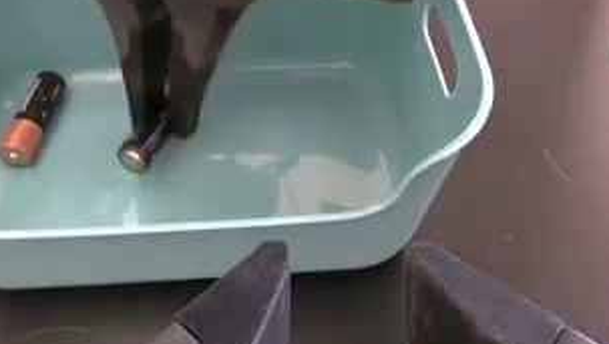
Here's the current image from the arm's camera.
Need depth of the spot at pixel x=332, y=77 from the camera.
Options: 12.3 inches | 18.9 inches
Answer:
12.3 inches
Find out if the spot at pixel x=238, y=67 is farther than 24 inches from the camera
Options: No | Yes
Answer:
No
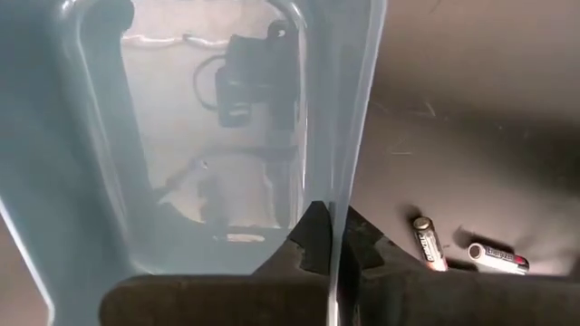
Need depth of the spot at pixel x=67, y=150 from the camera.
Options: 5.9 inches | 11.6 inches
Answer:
5.9 inches
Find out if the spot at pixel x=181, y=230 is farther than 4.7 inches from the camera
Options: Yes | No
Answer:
Yes
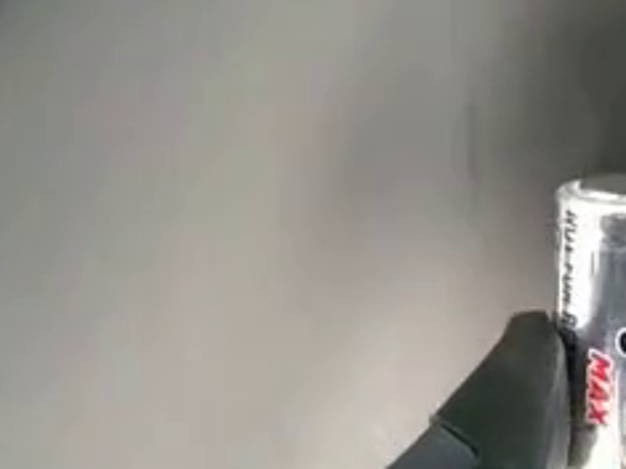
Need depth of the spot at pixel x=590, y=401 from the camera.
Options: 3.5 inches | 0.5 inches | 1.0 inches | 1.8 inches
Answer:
3.5 inches
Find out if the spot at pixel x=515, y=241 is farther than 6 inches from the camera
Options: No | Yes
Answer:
No
